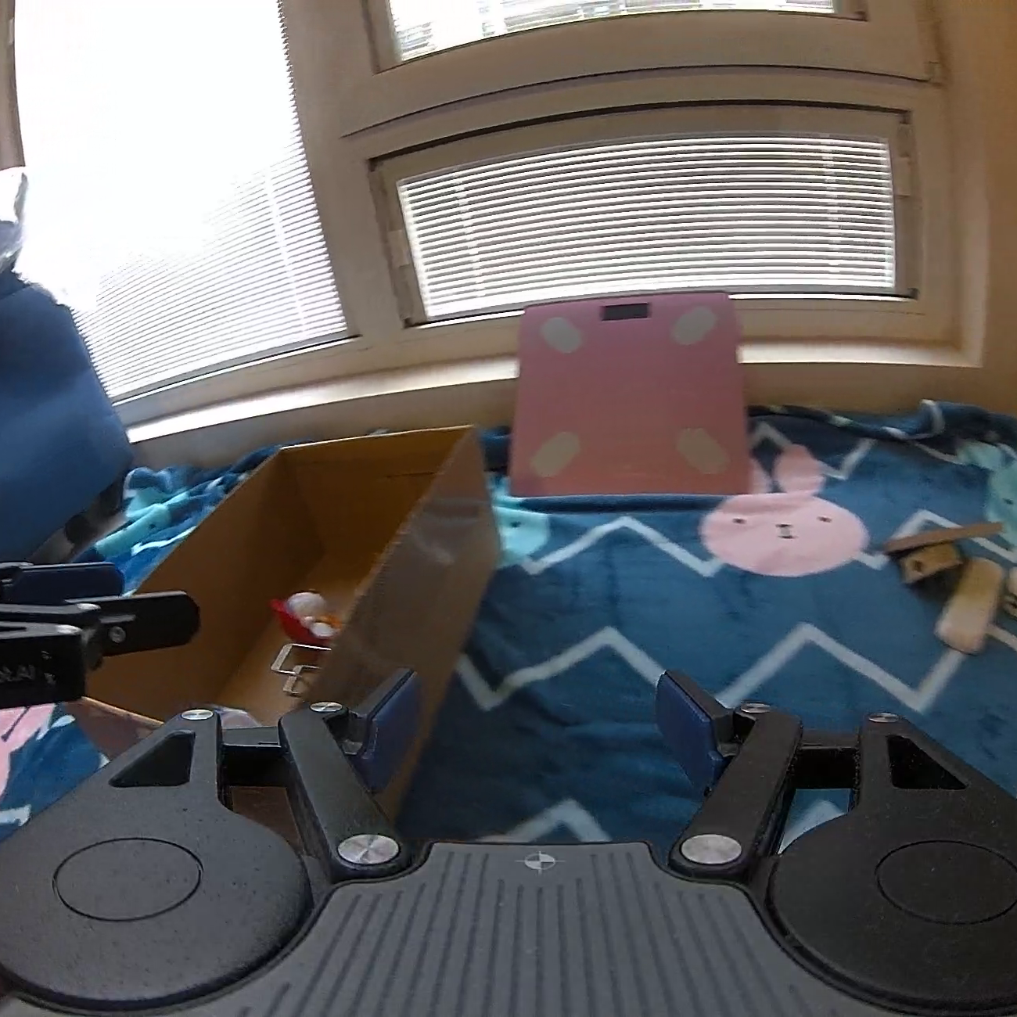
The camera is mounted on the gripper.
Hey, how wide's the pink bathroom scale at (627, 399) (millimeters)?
256 millimeters.
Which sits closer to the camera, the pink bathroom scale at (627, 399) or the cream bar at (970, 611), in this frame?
The cream bar.
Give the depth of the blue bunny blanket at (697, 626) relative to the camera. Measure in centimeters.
42.8 centimeters.
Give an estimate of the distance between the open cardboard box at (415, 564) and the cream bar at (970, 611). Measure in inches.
16.3 inches.
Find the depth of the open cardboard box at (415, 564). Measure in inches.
14.7 inches.
